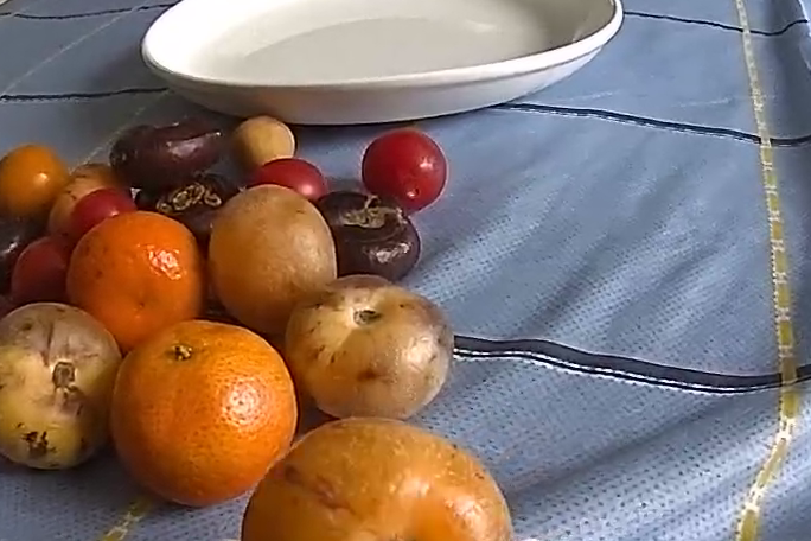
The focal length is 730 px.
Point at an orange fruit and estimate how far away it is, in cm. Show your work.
Position in the image: (203, 411)
Edge pixels: (112, 399), (294, 428)
Size in pixels = sqrt((294 - 112)^2 + (428 - 399)^2) = 184 px
Real size ≈ 4.5 cm
Depth = focal length * real size / size in pixels = 730 * 4.5 / 184 = 17.9 cm
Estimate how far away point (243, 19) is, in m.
0.420
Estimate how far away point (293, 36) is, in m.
0.413
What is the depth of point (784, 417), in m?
0.177
